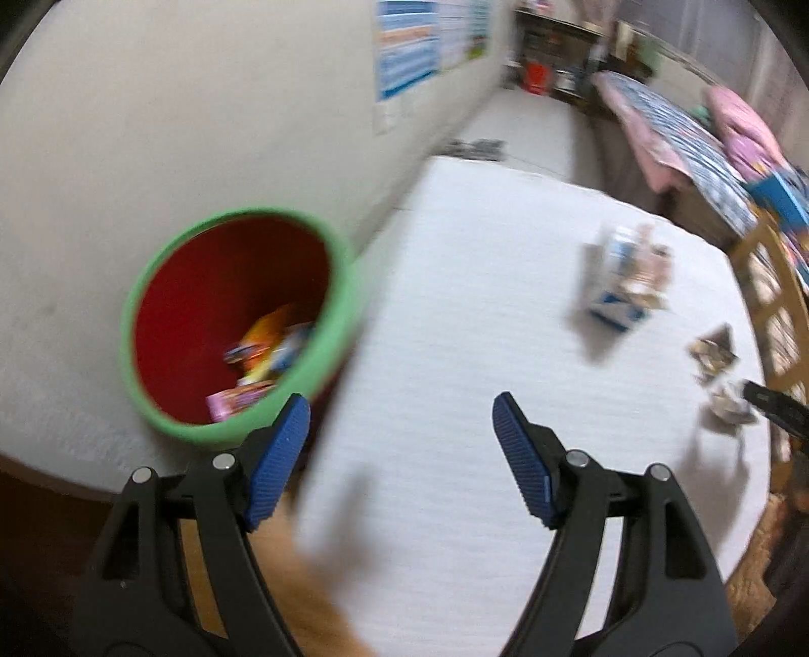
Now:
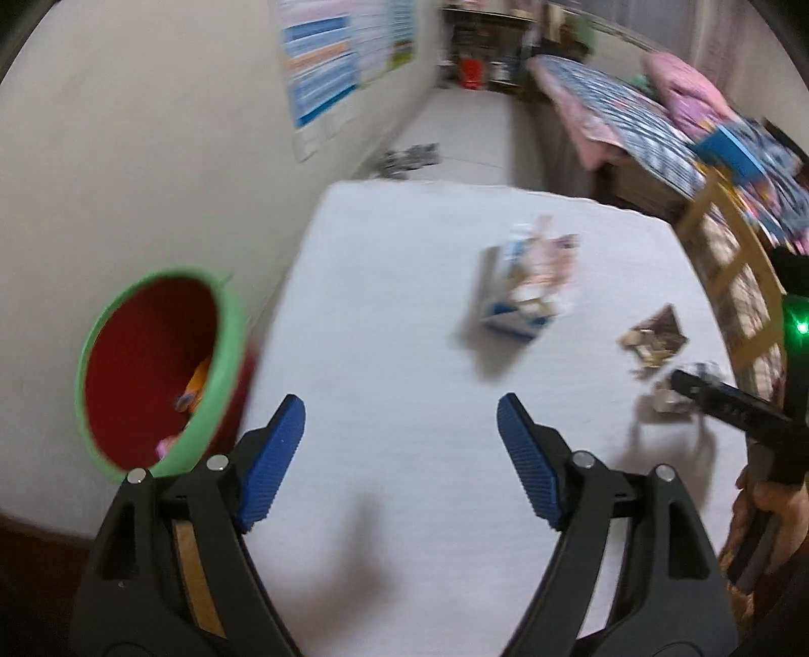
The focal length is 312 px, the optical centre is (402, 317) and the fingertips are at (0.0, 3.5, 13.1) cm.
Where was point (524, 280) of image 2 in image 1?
[631, 276]
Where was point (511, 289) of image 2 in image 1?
[620, 282]
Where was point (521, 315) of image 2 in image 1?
[626, 307]
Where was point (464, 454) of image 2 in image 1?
[568, 429]
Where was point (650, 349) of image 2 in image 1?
[711, 360]
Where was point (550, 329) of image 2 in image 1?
[640, 325]
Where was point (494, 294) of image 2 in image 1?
[604, 284]
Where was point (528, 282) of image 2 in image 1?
[634, 279]
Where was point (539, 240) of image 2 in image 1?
[641, 244]
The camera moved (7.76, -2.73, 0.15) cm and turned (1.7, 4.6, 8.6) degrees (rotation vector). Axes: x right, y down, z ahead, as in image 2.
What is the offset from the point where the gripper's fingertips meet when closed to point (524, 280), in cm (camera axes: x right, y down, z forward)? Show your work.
Match in image 1: (631, 276)
Lens distortion: too large to triangulate
Estimated depth: about 20.7 cm
Right of the camera: about 8.6 cm
Down from the camera: about -2.6 cm
From the fingertips = (right, down, depth) - fingertips = (8.6, -2.6, 20.7) - (0.0, 3.5, 13.1) = (8.6, -6.1, 7.6) cm
Between the fingers? no
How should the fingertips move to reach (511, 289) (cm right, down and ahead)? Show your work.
Match in image 1: (620, 282)
Lens distortion: too large to triangulate
Estimated depth: about 21.5 cm
Right of the camera: about 7.9 cm
Down from the camera: about -2.0 cm
From the fingertips = (right, down, depth) - fingertips = (7.9, -2.0, 21.5) - (0.0, 3.5, 13.1) = (7.9, -5.5, 8.4) cm
Between the fingers? no
